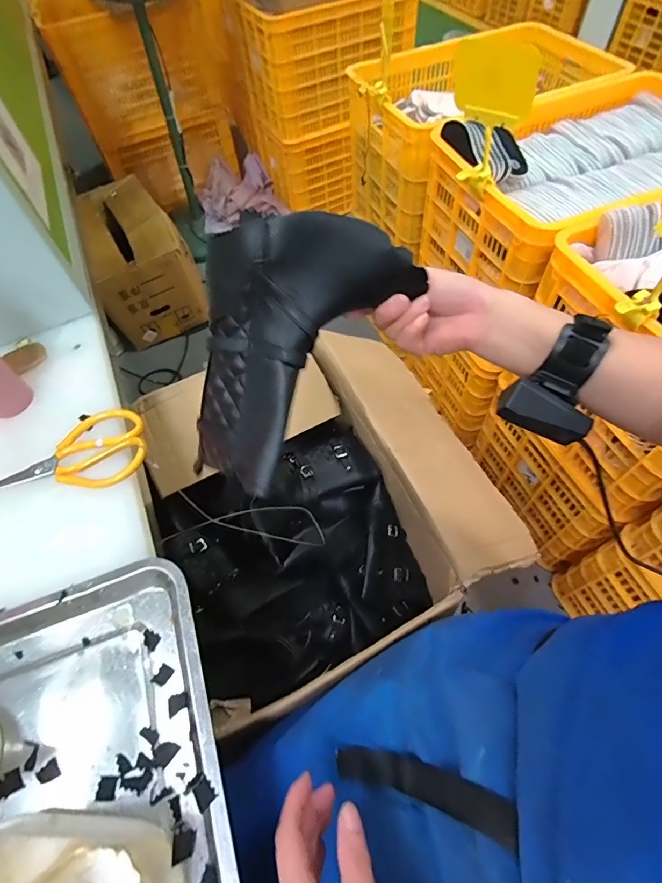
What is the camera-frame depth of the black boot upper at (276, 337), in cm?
34.9
